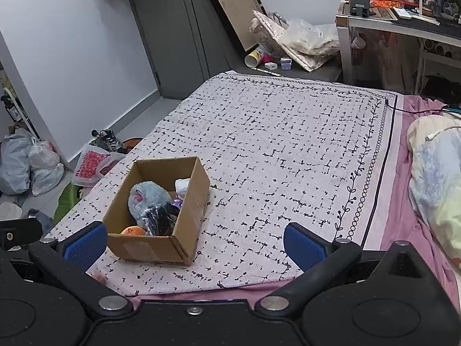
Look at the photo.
Depth of the pink sheet at column 404, row 226 from the viewer? Use a full sentence.
Answer:
The camera is separated from the pink sheet at column 404, row 226 by 368 millimeters.
How broad is the cardboard box? Use a full sentence.
Answer:
In reality, the cardboard box is 183 millimeters wide.
Estimate the distance between the camera and the patterned bedspread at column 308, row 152. Use a full sentence.
Answer:
From the lens, the patterned bedspread is about 587 millimeters away.
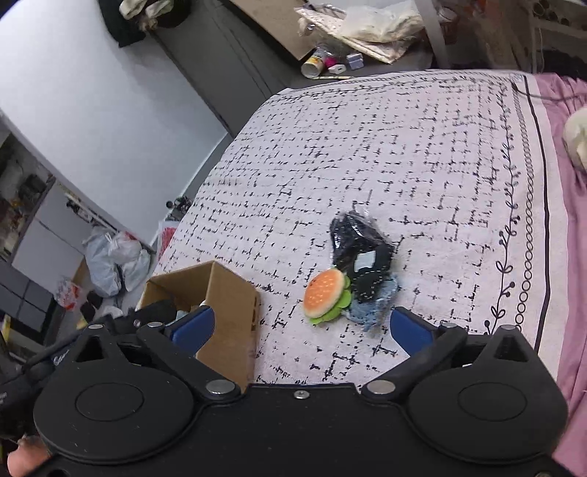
Depth of the orange burger plush from the viewer? Use a full sentence.
Answer:
The camera is separated from the orange burger plush by 272 millimeters.
How broad is the orange burger plush? Use a full sentence.
Answer:
In reality, the orange burger plush is 59 millimeters wide.
Estimate the distance between the camera and the cardboard box at column 233, row 298. Use a full sentence.
Answer:
From the lens, the cardboard box at column 233, row 298 is about 307 millimeters away.
